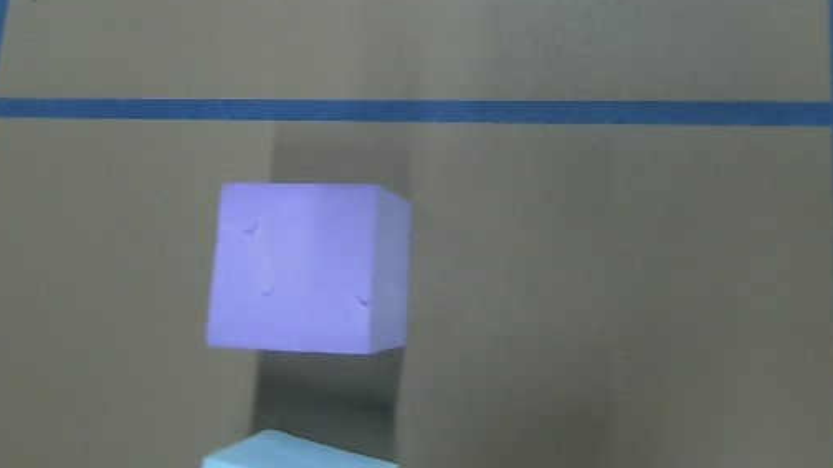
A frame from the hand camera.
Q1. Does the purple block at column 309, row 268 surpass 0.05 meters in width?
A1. Yes.

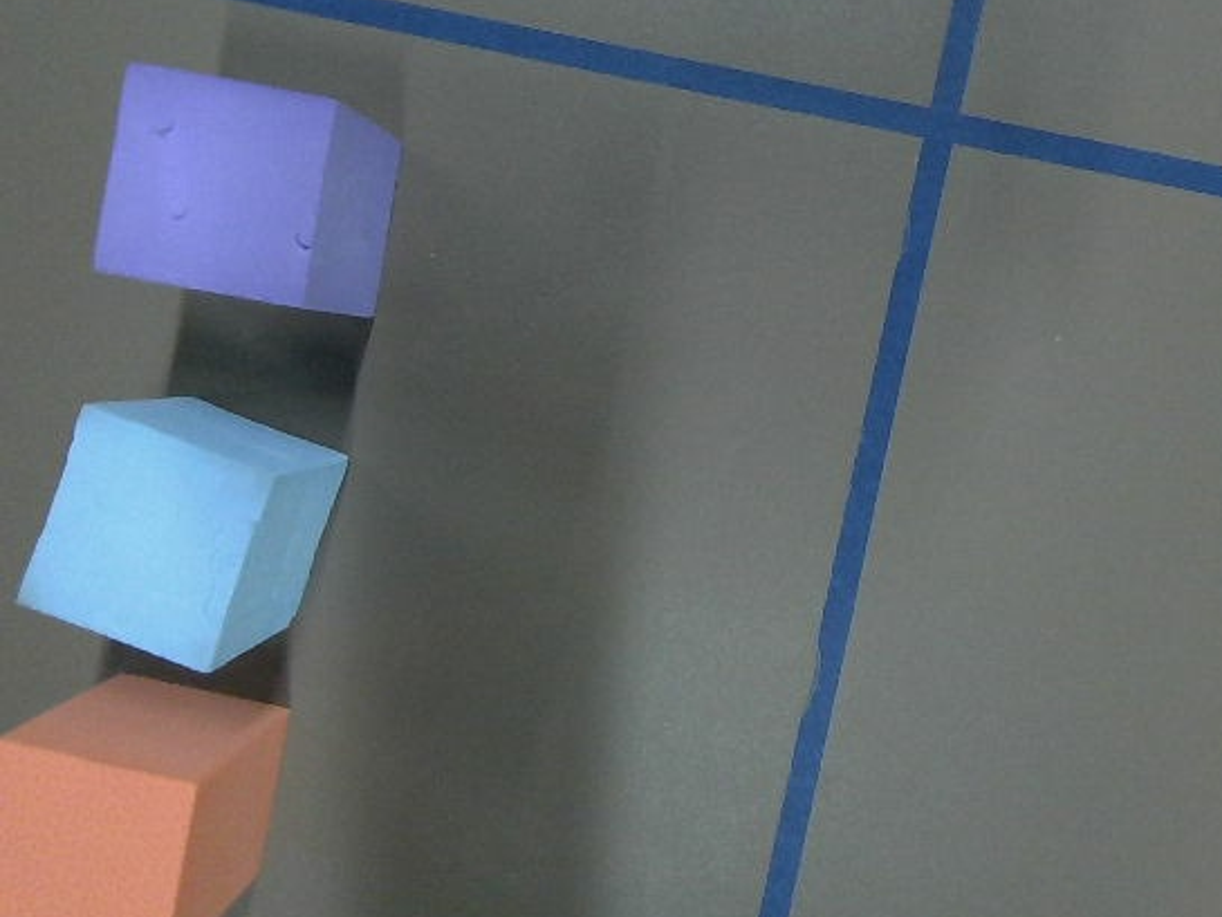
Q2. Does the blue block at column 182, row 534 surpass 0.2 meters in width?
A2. No.

